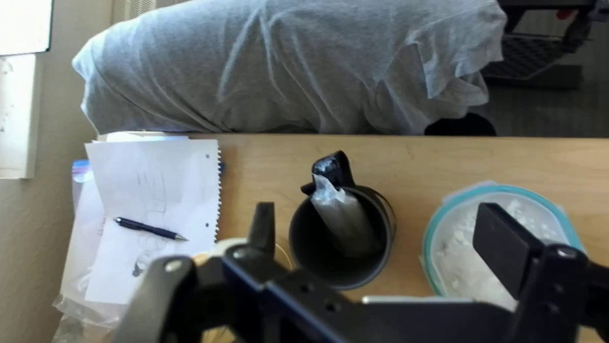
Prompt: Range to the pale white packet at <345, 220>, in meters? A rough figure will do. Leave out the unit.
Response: 0.41

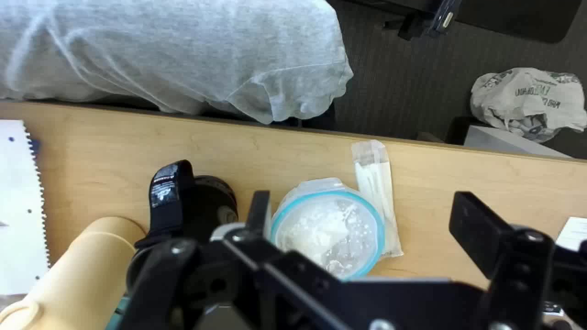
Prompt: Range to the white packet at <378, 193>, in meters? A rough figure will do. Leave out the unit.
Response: 0.52

